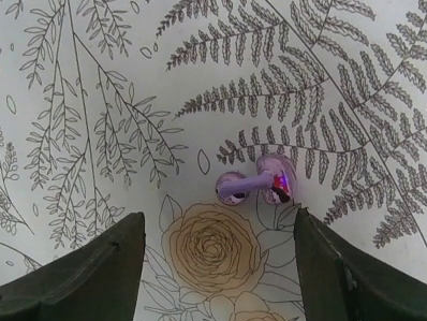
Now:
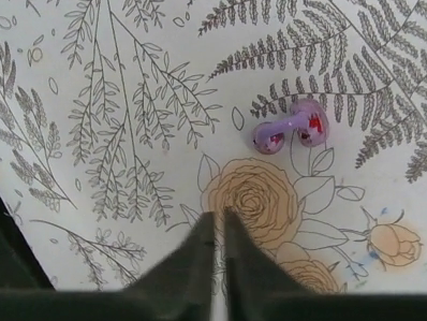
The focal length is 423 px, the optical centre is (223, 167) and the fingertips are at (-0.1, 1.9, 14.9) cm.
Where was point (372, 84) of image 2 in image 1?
[347, 143]
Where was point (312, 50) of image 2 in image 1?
[286, 100]
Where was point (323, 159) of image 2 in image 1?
[290, 214]
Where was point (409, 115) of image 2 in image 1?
[382, 179]
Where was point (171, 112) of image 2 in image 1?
[134, 147]
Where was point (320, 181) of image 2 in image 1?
[285, 236]
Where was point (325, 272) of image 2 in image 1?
out of view
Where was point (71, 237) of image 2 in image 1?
[27, 262]
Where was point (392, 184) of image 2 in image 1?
[359, 246]
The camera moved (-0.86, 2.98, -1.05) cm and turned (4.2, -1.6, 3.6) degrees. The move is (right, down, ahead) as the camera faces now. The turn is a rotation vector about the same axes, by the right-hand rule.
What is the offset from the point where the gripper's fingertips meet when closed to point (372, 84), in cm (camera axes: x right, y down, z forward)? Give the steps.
Match in image 1: (347, 143)
Lens distortion: small
Without the rotation = (347, 143) rotated by (-4.2, 1.6, -3.6) degrees = (359, 166)
Parallax in y = 166 - 84 = 82 px
Pixels from centre = 166 - 167 = -1 px
Depth = (focal length * move down - pixels from centre * move ahead) / parallax = (423 * 2.98 - (-1) * (-1.05)) / 82 = (1260.54 - 1.05) / 82 = 1259.49 / 82 = 15.4 cm
Right of the camera = (x - centre x) * depth / focal length = (372 - 223) * 15.4 / 423 = 5.4 cm
Down from the camera = (y - centre y) * depth / focal length = (84 - 167) * 15.4 / 423 = -3.0 cm
Offset = (right, down, depth) - fingertips = (5.4, -3.0, 15.4) - (-0.1, 1.9, 14.9) = (5.5, -4.9, 0.5) cm
Between the fingers? no
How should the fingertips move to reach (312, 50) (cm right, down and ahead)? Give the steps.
Match in image 1: (286, 100)
Lens distortion: small
Without the rotation = (286, 100) rotated by (-4.2, 1.6, -3.6) degrees = (294, 127)
Parallax in y = 127 - 50 = 77 px
Pixels from centre = 127 - 167 = -40 px
Depth = (focal length * move down - pixels from centre * move ahead) / parallax = (423 * 2.98 - (-40) * (-1.05)) / 77 = (1260.54 - 42) / 77 = 1218.54 / 77 = 15.8 cm
Right of the camera = (x - centre x) * depth / focal length = (312 - 223) * 15.8 / 423 = 3.3 cm
Down from the camera = (y - centre y) * depth / focal length = (50 - 167) * 15.8 / 423 = -4.4 cm
Offset = (right, down, depth) - fingertips = (3.3, -4.4, 15.8) - (-0.1, 1.9, 14.9) = (3.4, -6.3, 0.9) cm
Between the fingers? no
